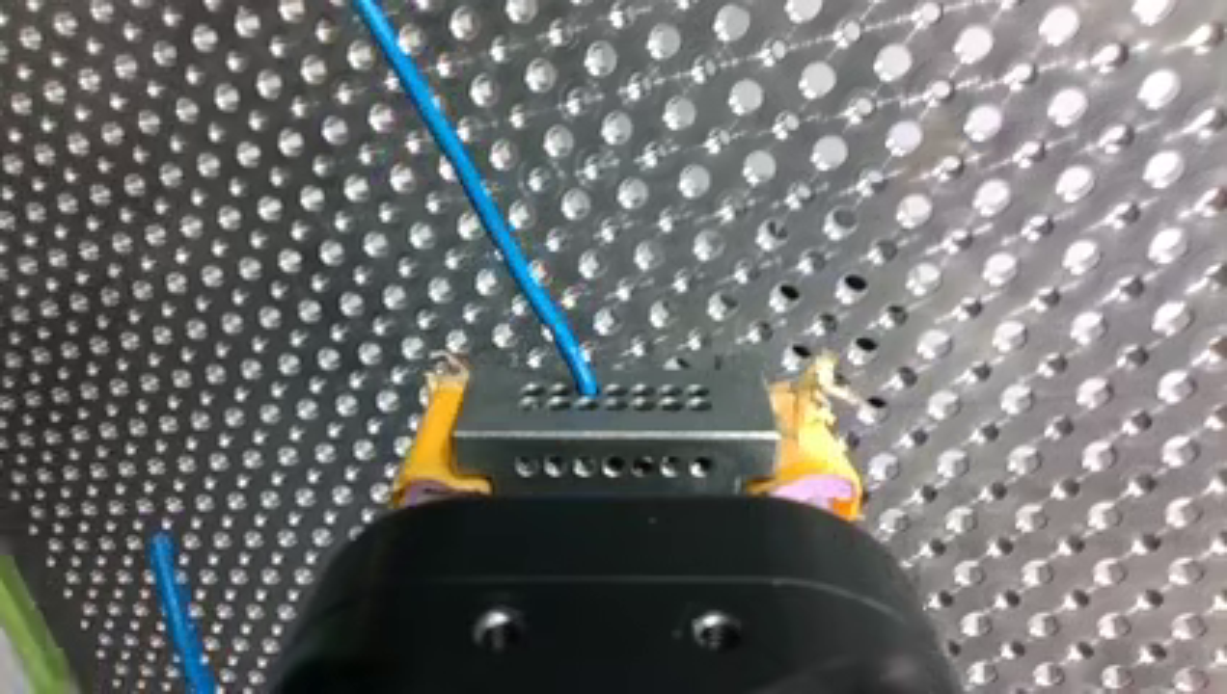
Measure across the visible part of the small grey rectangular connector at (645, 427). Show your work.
Actual size ≈ 4.3 cm
Edges: (455, 427), (777, 427)
Size in the image = 777 - 455 = 322 px
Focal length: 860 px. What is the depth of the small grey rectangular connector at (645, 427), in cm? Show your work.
Distance = focal length × actual size / size in the image = 860 × 4.3 / 322 = 11.5 cm
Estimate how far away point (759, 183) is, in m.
0.253
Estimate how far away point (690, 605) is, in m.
0.076
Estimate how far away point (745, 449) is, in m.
0.114
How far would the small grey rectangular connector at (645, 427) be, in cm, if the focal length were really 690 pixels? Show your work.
Distance = focal length × actual size / size in the image = 690 × 4.3 / 322 = 9.2 cm
